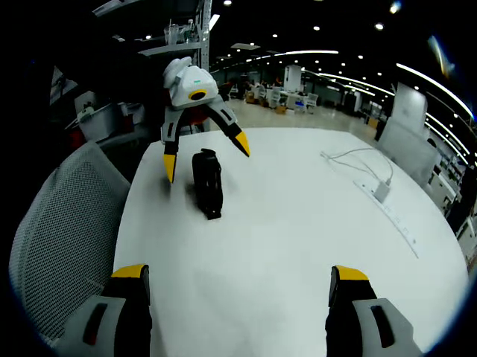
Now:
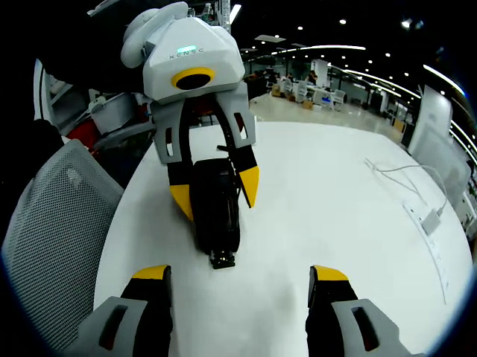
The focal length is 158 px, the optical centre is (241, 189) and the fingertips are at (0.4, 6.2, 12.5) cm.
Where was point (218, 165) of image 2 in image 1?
[207, 153]
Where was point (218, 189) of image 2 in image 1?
[208, 166]
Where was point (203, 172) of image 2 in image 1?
[198, 157]
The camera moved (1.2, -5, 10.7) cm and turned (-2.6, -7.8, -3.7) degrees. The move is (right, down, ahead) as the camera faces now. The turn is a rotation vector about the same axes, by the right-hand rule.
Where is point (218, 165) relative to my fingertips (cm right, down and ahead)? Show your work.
Same point in image 1: (207, 153)
Lens distortion: too large to triangulate
Estimated depth: about 14.6 cm
Right of the camera = (x - centre x) * depth / focal length = (218 - 241) * 14.6 / 158 = -2.1 cm
Down from the camera = (y - centre y) * depth / focal length = (165 - 189) * 14.6 / 158 = -2.2 cm
From the fingertips = (right, down, depth) - fingertips = (-2.1, -2.2, 14.6) - (0.4, 6.2, 12.5) = (-2.5, -8.4, 2.1) cm
Between the fingers? no
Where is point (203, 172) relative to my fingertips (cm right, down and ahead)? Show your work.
Same point in image 1: (198, 157)
Lens distortion: small
Corrected for the turn = (198, 157) rotated by (2.6, 7.8, 3.7) degrees = (222, 148)
Disparity in y = 148 - 172 = -24 px
Pixels from centre = 148 - 189 = -41 px
Depth = (focal length * move down - pixels from centre * move ahead) / disparity = (158 * (-5) - (-41) * 10.7) / (-24) = (-790 - (-438.7)) / (-24) = -351.3 / (-24) = 14.6 cm
Right of the camera = (x - centre x) * depth / focal length = (203 - 241) * 14.6 / 158 = -3.5 cm
Down from the camera = (y - centre y) * depth / focal length = (172 - 189) * 14.6 / 158 = -1.6 cm
From the fingertips = (right, down, depth) - fingertips = (-3.5, -1.6, 14.6) - (0.4, 6.2, 12.5) = (-3.9, -7.8, 2.1) cm
Between the fingers? no
